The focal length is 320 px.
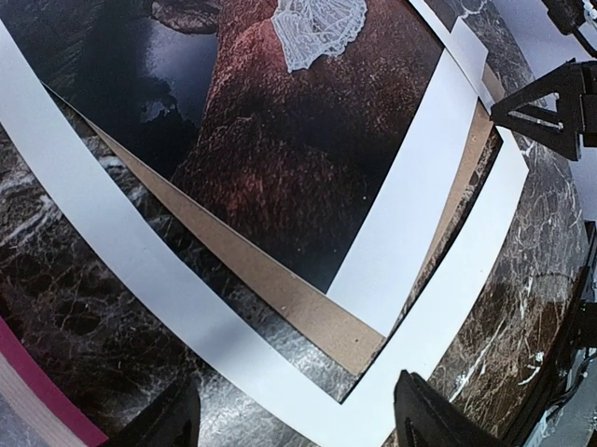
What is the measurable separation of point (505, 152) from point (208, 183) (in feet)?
0.86

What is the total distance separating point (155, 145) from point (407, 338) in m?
0.17

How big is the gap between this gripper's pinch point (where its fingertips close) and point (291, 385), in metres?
0.05

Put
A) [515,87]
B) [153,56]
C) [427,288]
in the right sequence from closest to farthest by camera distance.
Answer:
[153,56], [427,288], [515,87]

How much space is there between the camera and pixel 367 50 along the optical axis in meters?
0.18

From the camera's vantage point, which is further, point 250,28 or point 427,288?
point 427,288

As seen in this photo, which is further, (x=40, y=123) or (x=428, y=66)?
(x=428, y=66)

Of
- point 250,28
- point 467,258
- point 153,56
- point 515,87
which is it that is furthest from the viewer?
point 515,87

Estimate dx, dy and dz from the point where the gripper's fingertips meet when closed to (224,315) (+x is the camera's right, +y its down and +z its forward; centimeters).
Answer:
(-3.1, -1.5, 4.0)

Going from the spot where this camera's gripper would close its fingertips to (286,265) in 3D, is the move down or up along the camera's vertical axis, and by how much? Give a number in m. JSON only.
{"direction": "up", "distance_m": 0.036}

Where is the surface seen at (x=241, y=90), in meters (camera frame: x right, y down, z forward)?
(-0.023, -0.063, 0.141)

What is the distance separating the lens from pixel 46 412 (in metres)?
0.08

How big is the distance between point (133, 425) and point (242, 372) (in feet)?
0.25

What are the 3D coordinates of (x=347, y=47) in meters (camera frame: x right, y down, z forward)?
(0.035, -0.108, 0.173)

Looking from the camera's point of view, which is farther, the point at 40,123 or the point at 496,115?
the point at 496,115

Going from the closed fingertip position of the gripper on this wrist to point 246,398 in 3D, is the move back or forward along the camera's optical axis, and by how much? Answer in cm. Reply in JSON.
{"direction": "forward", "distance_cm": 3.9}

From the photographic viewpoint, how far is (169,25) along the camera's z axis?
0.423 ft

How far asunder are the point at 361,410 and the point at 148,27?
0.23 meters

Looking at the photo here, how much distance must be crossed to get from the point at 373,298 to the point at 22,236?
0.17 metres

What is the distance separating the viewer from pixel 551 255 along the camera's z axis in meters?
0.28

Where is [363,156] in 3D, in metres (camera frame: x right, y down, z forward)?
(0.039, -0.036, 0.167)

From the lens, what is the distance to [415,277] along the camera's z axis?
17.4 cm

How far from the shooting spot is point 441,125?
0.655 feet

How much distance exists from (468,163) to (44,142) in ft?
0.84

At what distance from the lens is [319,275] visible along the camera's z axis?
148 mm

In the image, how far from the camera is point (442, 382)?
18.3 centimetres

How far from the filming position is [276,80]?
5.89 inches
